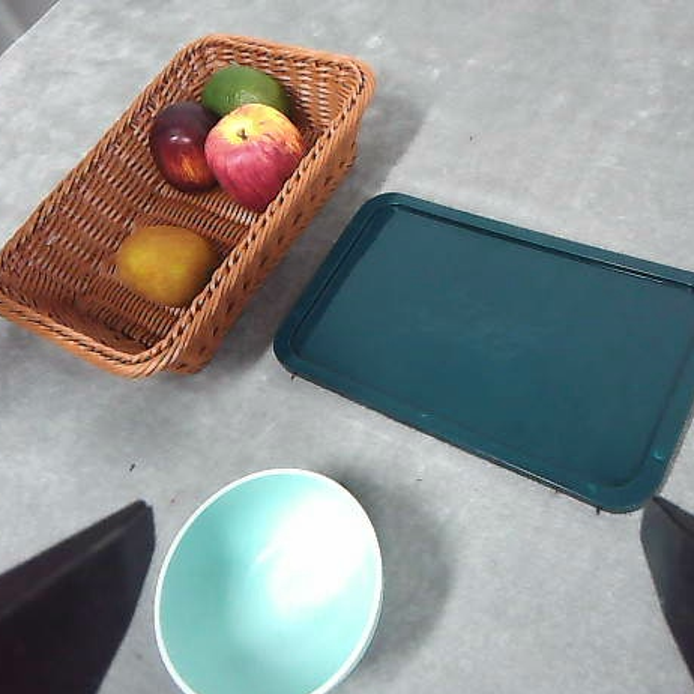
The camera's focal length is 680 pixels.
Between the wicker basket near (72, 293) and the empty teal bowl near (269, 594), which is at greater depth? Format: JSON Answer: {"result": "wicker basket"}
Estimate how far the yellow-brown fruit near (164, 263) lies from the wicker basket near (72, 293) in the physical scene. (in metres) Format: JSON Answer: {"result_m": 0.111}
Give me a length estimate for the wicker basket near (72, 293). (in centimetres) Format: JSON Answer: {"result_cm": 29.1}
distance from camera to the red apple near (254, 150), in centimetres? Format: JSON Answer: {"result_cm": 47.8}
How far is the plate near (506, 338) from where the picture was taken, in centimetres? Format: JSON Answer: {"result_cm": 43.8}
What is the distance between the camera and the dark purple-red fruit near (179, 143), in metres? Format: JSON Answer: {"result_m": 0.518}
